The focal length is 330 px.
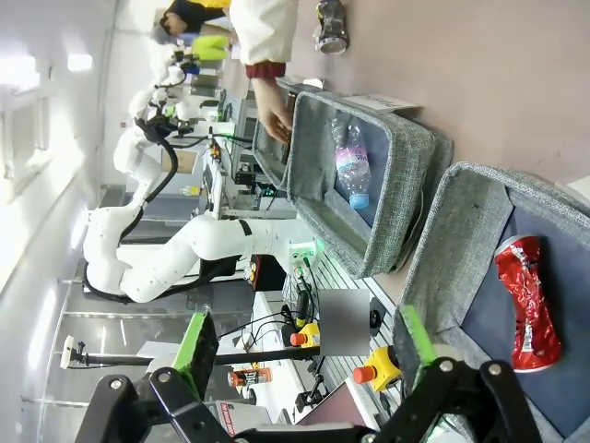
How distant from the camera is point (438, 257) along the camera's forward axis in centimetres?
35.2

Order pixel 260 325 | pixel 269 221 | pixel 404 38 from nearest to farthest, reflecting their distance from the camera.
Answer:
pixel 404 38 < pixel 269 221 < pixel 260 325

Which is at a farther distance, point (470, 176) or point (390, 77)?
point (390, 77)

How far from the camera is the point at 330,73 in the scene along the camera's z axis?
2.278 feet

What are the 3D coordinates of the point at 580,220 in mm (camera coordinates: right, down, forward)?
(193, -5, 168)

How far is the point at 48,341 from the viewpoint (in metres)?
2.699

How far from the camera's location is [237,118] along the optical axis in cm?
235.3

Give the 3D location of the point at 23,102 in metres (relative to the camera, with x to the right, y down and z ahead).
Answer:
(-2.556, -1.175, 2.220)

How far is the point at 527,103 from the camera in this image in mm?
276

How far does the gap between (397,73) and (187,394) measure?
1.742 feet

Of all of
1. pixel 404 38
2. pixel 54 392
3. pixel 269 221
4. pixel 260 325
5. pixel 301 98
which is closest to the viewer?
pixel 404 38

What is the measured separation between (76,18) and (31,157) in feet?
6.188

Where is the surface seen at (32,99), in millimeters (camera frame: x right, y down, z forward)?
(-2592, -1270, 2378)

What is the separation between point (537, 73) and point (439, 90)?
0.158 meters

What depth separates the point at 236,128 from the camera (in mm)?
2349

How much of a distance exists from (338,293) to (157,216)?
4.905m

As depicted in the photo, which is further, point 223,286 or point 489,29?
point 223,286

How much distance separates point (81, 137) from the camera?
3.775 meters

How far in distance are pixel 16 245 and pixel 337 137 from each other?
3188 millimetres

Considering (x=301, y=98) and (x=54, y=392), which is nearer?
(x=301, y=98)

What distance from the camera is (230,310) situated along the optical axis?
375.8cm

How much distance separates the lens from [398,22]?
0.467 metres

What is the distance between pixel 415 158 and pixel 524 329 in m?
0.228
